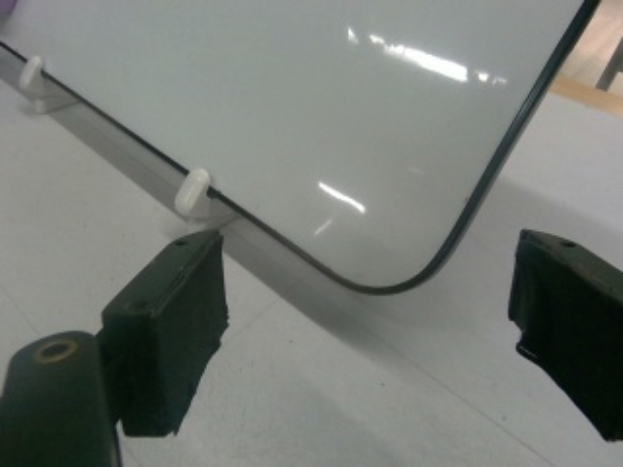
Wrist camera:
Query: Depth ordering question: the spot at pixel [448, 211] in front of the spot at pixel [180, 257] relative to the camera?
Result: no
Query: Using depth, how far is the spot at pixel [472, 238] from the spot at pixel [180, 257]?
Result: roughly 0.183 metres
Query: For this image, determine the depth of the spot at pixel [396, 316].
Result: roughly 0.191 metres
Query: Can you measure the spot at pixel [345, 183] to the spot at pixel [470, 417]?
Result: roughly 0.103 metres
